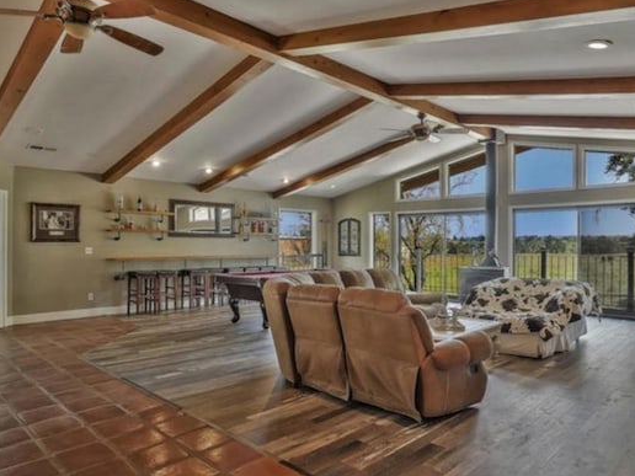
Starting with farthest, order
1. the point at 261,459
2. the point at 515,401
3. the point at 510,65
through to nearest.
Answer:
1. the point at 510,65
2. the point at 515,401
3. the point at 261,459

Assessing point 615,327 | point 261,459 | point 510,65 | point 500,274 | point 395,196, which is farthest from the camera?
point 395,196

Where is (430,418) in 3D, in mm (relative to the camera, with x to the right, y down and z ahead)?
(850, 1364, 3407)

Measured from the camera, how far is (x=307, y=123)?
7.57 meters

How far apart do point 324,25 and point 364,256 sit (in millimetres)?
8384

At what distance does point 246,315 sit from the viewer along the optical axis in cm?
831

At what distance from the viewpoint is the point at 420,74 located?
542 cm

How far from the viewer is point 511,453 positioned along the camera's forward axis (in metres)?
2.86

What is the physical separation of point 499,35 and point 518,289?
379cm

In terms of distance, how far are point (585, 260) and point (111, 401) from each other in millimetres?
8152

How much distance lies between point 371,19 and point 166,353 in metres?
4.27

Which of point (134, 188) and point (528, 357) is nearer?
point (528, 357)

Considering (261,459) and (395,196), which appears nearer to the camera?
(261,459)

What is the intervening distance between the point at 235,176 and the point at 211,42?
4.30 meters

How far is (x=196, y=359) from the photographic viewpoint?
5225mm

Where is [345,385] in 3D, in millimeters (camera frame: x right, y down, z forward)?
(232, 1228, 3784)

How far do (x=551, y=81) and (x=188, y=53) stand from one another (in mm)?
3980

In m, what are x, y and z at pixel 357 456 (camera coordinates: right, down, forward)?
(0.25, 1.38, 2.85)

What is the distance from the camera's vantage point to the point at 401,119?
8.06 meters

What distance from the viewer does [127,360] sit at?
5.21 m

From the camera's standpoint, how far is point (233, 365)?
16.3ft

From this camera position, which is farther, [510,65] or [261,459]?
[510,65]

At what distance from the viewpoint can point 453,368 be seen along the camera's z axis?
3307 mm
